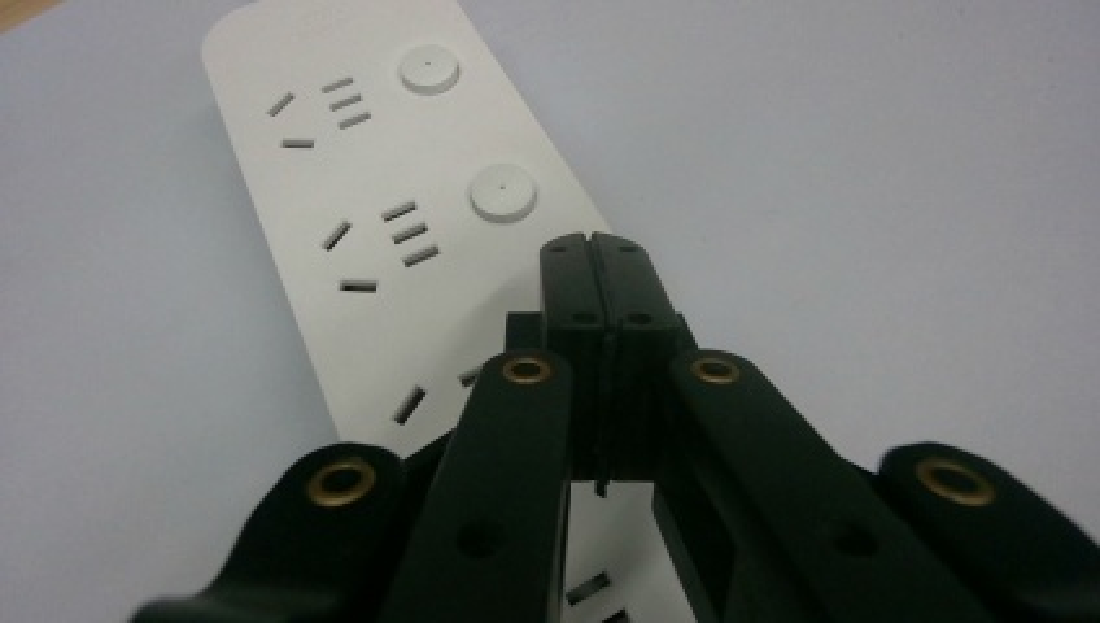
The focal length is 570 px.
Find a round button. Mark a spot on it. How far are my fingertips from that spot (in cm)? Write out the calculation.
Where the fingertips would meet: at (575, 287), depth ≈ 10.8 cm
Round button: at (502, 195), depth ≈ 12.5 cm
Forward = object depth - fingertip depth = 12.5 - 10.8 = 1.7 cm
Right of the fingertips ≈ -1.5 cm
Down from the fingertips ≈ -2.1 cm
Total distance = √(forward² + right² + down²) = √(1.7² + (-1.5)² + (-2.1)²) = 3.1 cm
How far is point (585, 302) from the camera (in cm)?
8.6
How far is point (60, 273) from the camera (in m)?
0.153
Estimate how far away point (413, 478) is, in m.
0.066
